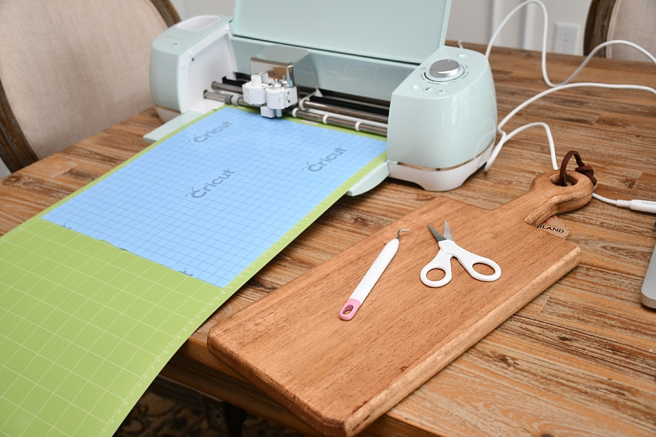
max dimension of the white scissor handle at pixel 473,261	7.2 centimetres
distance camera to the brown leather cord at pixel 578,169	114.1 centimetres
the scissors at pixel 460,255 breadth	7.3 centimetres
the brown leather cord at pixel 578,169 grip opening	4.4 centimetres
